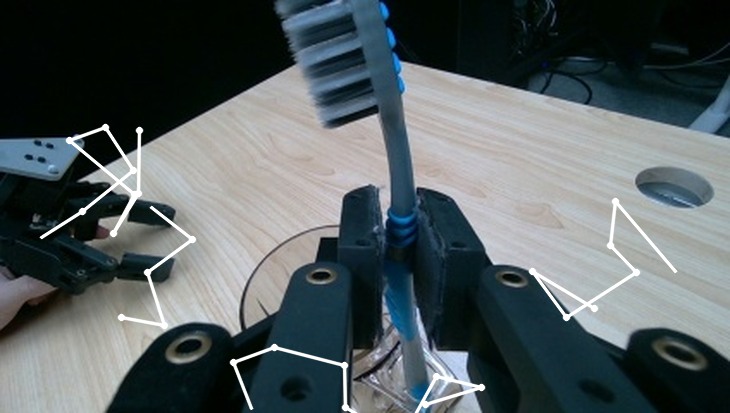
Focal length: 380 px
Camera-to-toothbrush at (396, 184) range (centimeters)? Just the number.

9.1

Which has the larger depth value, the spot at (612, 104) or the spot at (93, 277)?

spot at (612, 104)

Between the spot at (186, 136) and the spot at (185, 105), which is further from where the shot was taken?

spot at (185, 105)

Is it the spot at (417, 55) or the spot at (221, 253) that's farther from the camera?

spot at (417, 55)

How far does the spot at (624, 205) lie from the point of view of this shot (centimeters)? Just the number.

29.5

